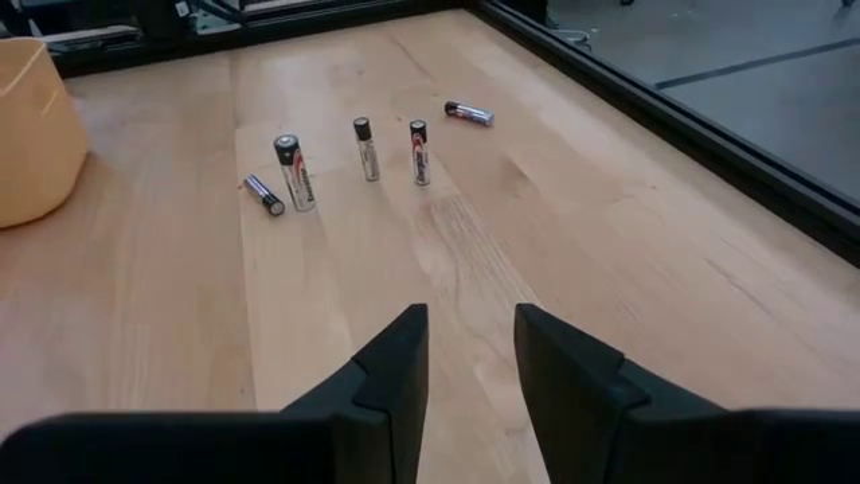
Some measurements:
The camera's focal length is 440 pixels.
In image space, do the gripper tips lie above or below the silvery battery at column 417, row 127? In the shot, the gripper tips are below the silvery battery at column 417, row 127.
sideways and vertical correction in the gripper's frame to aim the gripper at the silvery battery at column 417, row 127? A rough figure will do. The gripper should go 2 cm left and 3 cm up.
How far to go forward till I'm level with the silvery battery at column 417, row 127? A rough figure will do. It's 18 cm.
